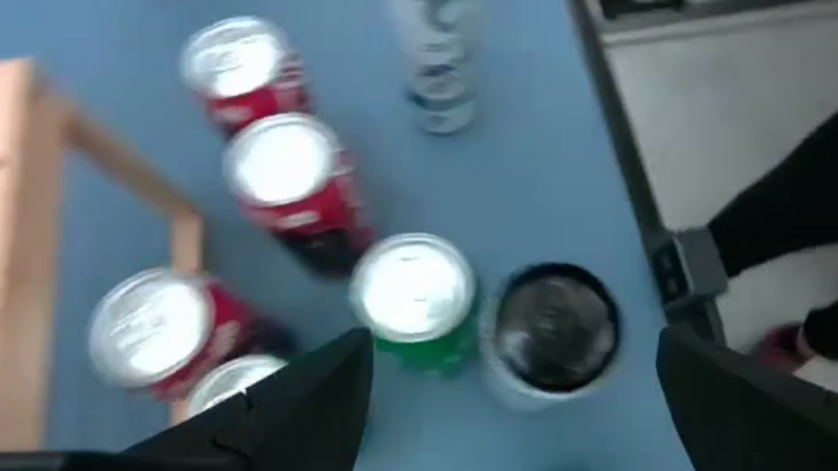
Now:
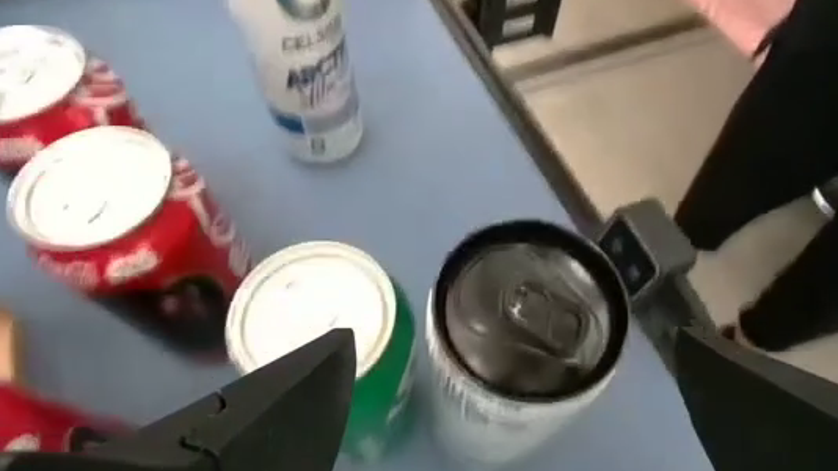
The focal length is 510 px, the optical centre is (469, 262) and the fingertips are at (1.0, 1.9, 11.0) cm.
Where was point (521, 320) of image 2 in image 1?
[546, 333]
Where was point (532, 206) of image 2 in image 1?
[604, 208]
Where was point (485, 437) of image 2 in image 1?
[510, 396]
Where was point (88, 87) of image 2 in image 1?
[283, 74]
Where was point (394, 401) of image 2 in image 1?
[454, 352]
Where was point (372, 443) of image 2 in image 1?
[434, 371]
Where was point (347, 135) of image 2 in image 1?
[461, 113]
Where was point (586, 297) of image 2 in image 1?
[596, 324]
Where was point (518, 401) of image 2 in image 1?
[533, 386]
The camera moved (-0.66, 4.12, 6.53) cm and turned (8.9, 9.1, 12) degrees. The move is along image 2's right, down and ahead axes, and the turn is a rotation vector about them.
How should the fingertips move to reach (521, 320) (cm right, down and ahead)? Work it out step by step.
In image 1: (546, 333)
Lens distortion: small
Without the rotation = (546, 333) rotated by (-8.9, -9.1, -12) degrees = (488, 405)
Parallax in y = 405 − 320 = 85 px
Pixels from centre = 405 − 262 = 143 px
Depth = (focal length × move down − pixels from centre × move ahead) ÷ parallax = (510 × 4.12 − 143 × 6.53) ÷ 85 = (2101.2 − 933.79) ÷ 85 = 1167.41 ÷ 85 = 13.7 cm
Right of the camera = (x − centre x) × depth ÷ focal length = (521 − 469) × 13.7 ÷ 510 = 1.4 cm
Down from the camera = (y − centre y) × depth ÷ focal length = (320 − 262) × 13.7 ÷ 510 = 1.6 cm
Offset = (right, down, depth) − fingertips = (1.4, 1.6, 13.7) − (1.0, 1.9, 11.0) = (0.4, -0.3, 2.7) cm
Between the fingers? no
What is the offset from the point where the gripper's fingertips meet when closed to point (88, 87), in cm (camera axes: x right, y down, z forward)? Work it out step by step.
In image 1: (283, 74)
Lens distortion: small
Without the rotation = (283, 74) rotated by (-8.9, -9.1, -12) degrees = (166, 201)
Parallax in y = 201 − 87 = 114 px
Pixels from centre = 201 − 262 = -61 px
Depth = (focal length × move down − pixels from centre × move ahead) ÷ parallax = (510 × 4.12 − (-61) × 6.53) ÷ 114 = (2101.2 − (-398.33)) ÷ 114 = 2499.53 ÷ 114 = 21.9 cm
Right of the camera ≈ -16.6 cm
Down from the camera ≈ -7.6 cm
Offset = (right, down, depth) − fingertips = (-16.6, -7.6, 21.9) − (1.0, 1.9, 11.0) = (-17.6, -9.5, 10.9) cm
Between the fingers? no
